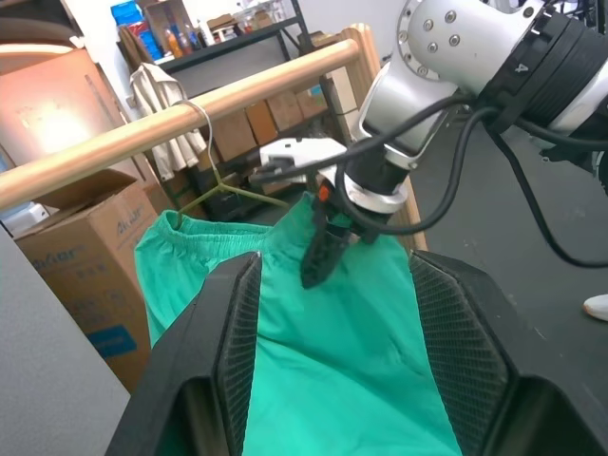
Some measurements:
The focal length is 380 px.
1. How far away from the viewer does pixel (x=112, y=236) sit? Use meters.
The depth of pixel (x=112, y=236) is 0.990 m.
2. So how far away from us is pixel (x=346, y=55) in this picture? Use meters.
Relative to the camera, pixel (x=346, y=55) sits at a depth of 0.437 m.
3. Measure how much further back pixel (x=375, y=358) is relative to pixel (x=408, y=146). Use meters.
The distance from the camera to pixel (x=375, y=358) exceeds that to pixel (x=408, y=146) by 0.052 m.
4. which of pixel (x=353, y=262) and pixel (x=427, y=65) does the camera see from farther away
Between pixel (x=353, y=262) and pixel (x=427, y=65), the one lying at greater depth is pixel (x=353, y=262).
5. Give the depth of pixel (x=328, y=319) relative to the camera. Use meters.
The scene depth at pixel (x=328, y=319) is 0.326 m.
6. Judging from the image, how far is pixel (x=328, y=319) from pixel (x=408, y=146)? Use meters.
A string stretched from pixel (x=328, y=319) to pixel (x=408, y=146) would measure 0.160 m.
